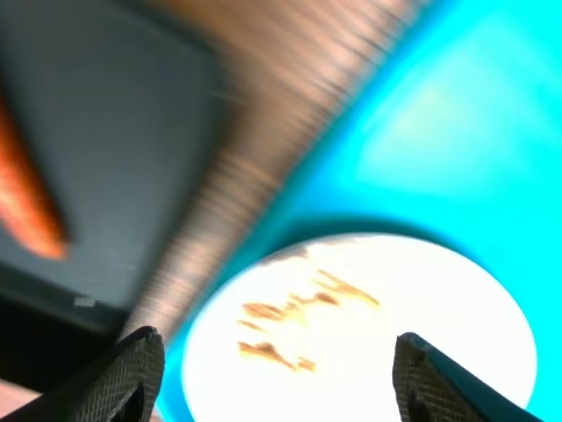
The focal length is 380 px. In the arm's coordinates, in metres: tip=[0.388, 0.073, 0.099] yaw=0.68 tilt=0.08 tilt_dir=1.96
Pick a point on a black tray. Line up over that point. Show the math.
Black tray: pixel (110, 75)
Spot straight below the gripper: (273, 204)
Error right in the picture ≈ -0.070 m
Error up in the picture ≈ 0.059 m
Picture right, in the arm's axes = (cos(yaw), sin(yaw)) = (cos(0.68), sin(0.68)) = (0.778, 0.629)
Picture up, in the arm's axes = (-sin(yaw), cos(yaw)) = (-0.629, 0.778)
Move = error right × picture right + error up × picture up = -0.070 × (0.778, 0.629) + 0.059 × (-0.629, 0.778) = (-0.092, 0.002) m
New position = tip + move = (0.388, 0.073) + (-0.092, 0.002) = (0.296, 0.075) m
Distance to move = √((-0.092)² + 0.002²) = 0.092 m
Lined up before moving (within 0.02 m)? 0.092 ≥ 0.02, so no
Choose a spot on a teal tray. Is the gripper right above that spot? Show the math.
Teal tray: pixel (485, 152)
Spot straight below the gripper: (273, 204)
Error right in the picture ≈ 0.100 m
Error up in the picture ≈ 0.026 m
Picture right, in the arm's axes = (cos(yaw), sin(yaw)) = (cos(0.68), sin(0.68)) = (0.778, 0.629)
Picture up, in the arm's axes = (-sin(yaw), cos(yaw)) = (-0.629, 0.778)
Move = error right × picture right + error up × picture up = 0.100 × (0.778, 0.629) + 0.026 × (-0.629, 0.778) = (0.061, 0.083) m
New position = tip + move = (0.388, 0.073) + (0.061, 0.083) = (0.449, 0.156) m
Distance to move = √(0.061² + 0.083²) = 0.103 m
Lined up (within 0.02 m)? 0.103 ≥ 0.02, so no
